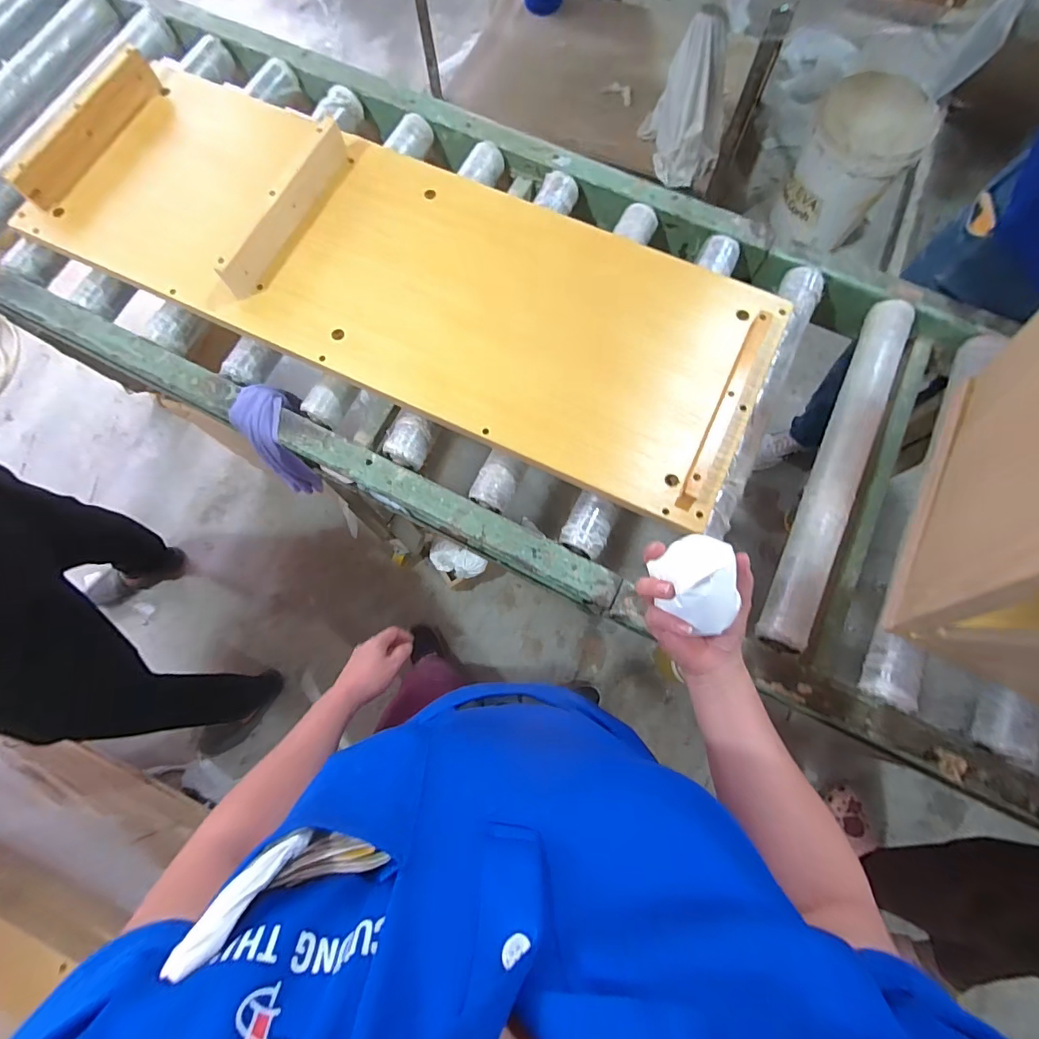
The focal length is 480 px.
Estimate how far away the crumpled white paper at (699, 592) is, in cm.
41.0
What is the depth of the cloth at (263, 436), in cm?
78.3
